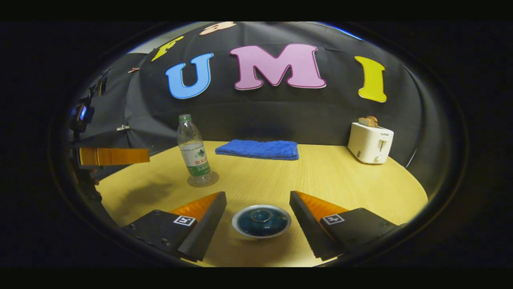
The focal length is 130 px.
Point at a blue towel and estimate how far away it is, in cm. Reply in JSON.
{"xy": [280, 149], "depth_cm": 52.7}
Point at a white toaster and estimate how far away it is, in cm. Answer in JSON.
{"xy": [364, 149], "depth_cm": 36.2}
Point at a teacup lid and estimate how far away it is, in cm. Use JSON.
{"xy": [261, 222], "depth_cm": 15.2}
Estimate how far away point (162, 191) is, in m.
0.287
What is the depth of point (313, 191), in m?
0.284
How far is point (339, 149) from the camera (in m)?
0.529
